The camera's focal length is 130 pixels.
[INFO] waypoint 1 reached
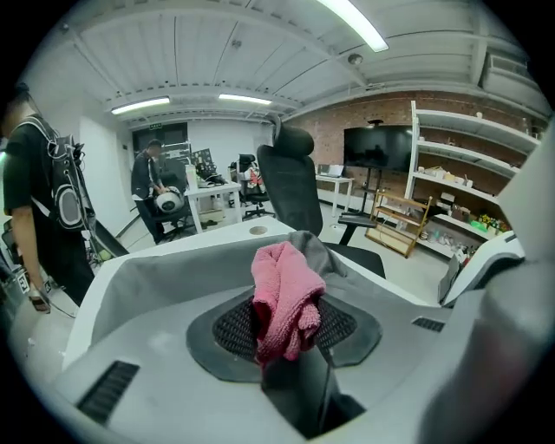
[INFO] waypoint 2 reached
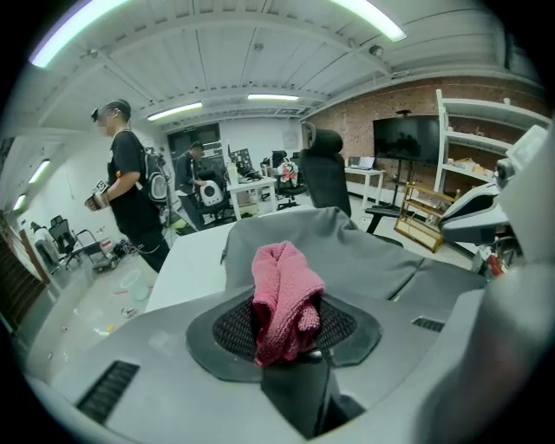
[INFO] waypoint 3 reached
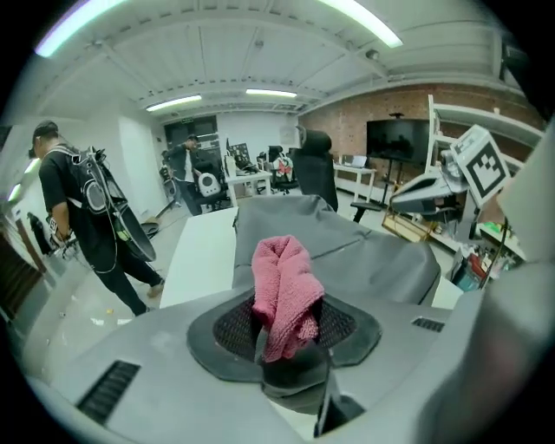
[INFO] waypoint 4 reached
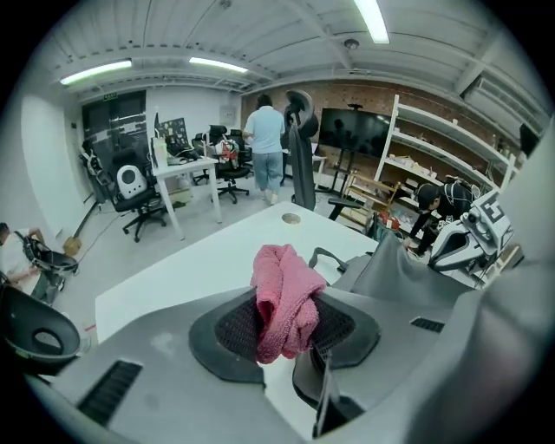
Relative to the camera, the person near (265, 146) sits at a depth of one hundred fifty-four centimetres.
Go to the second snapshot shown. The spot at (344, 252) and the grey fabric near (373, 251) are five centimetres apart.
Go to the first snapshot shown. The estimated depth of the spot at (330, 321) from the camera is seven centimetres.
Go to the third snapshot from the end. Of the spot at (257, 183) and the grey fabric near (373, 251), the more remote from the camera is the spot at (257, 183).
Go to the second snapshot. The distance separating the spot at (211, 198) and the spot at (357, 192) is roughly three hundred twenty-eight centimetres.
